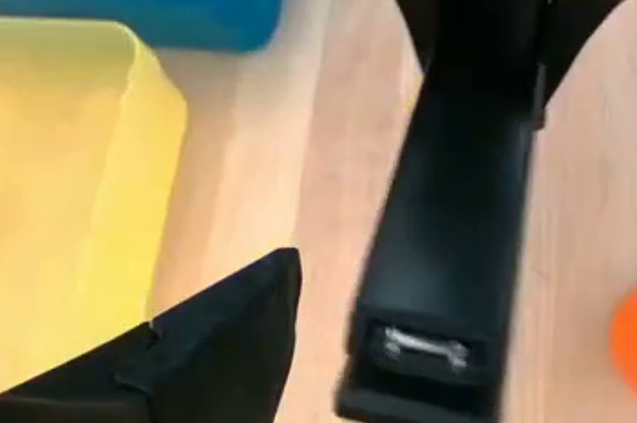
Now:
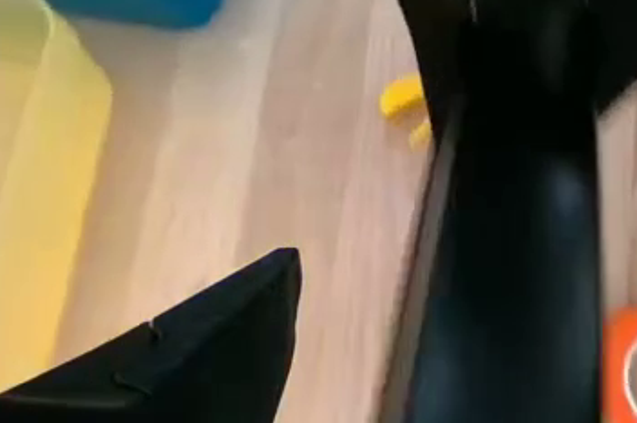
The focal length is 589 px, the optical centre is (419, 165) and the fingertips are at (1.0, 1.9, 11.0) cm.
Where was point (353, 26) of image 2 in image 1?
[390, 37]
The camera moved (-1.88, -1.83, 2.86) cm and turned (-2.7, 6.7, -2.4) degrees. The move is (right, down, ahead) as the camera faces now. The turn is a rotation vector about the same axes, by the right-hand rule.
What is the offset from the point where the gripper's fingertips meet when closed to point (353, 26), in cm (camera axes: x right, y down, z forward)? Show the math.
Same point in image 1: (390, 37)
Lens distortion: small
Without the rotation = (390, 37) rotated by (2.7, -6.7, 2.4) degrees = (326, 3)
Shift in x = 326 − 353 = -27 px
Pixels from centre = 326 − 419 = -93 px
Depth = (focal length × move right − pixels from centre × move ahead) / shift = (589 × (-1.88) − (-93) × 2.86) / (-27) = (-1107.32 − (-265.98)) / (-27) = -841.34 / (-27) = 31.2 cm
Right of the camera = (x − centre x) × depth / focal length = (353 − 419) × 31.2 / 589 = -3.5 cm
Down from the camera = (y − centre y) × depth / focal length = (26 − 165) × 31.2 / 589 = -7.4 cm
Offset = (right, down, depth) − fingertips = (-3.5, -7.4, 31.2) − (1.0, 1.9, 11.0) = (-4.5, -9.3, 20.2) cm
Would closing now pinch that exact spot? no
